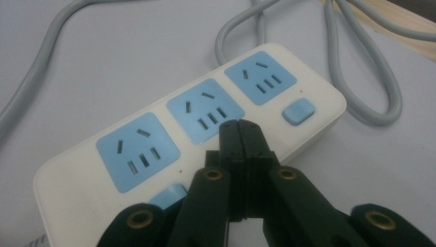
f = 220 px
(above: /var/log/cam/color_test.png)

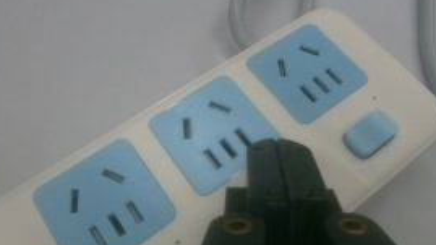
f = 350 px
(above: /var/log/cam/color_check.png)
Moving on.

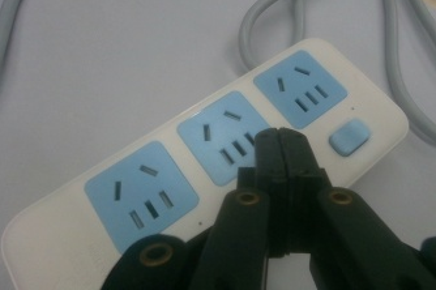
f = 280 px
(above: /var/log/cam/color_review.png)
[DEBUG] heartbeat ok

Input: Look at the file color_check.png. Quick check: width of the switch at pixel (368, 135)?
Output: roughly 1 centimetre
